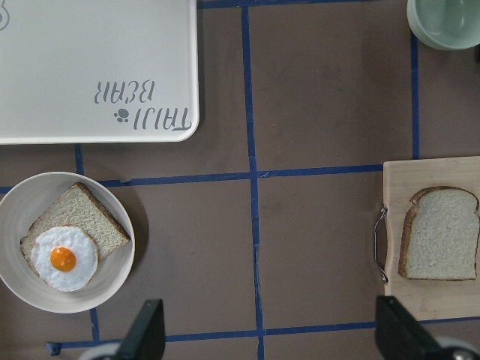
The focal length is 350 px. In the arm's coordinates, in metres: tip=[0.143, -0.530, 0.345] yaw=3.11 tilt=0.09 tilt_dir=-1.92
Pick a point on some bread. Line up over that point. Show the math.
Bread: pixel (442, 221)
Where the gripper would land: (244, 214)
Gap right in the image ≈ 0.278 m
Gap up in the image ≈ -0.013 m
Image right, in the arm's axes = (cos(yaw), sin(yaw)) = (cos(3.11), sin(3.11)) = (-1.000, 0.032)
Image up, in the arm's axes = (-sin(yaw), cos(yaw)) = (-0.032, -1.000)
Move = gap right × image right + gap up × image up = 0.278 × (-1.000, 0.032) + (-0.013) × (-0.032, -1.000) = (-0.278, 0.022) m
New position = tip + move = (0.143, -0.530) + (-0.278, 0.022) = (-0.135, -0.508) m
Distance to move = √((-0.278)² + 0.022²) = 0.279 m
Already lined up (within 0.02 m)? 0.279 ≥ 0.02, so no
